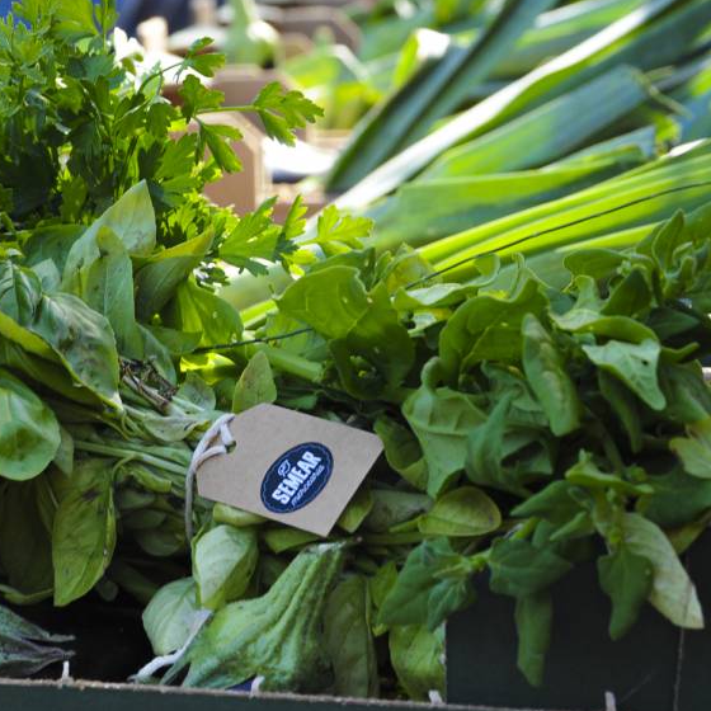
Relative to the camera, the point at (611, 107) is deeper than the white string tie at (201, 456) by 0.62m.
From the lens, the cardboard price tag is about 1.31m away.
The camera is separated from the point at (698, 538) by 1.22m.
From the lens, the point at (620, 456) is about 1.24m away.
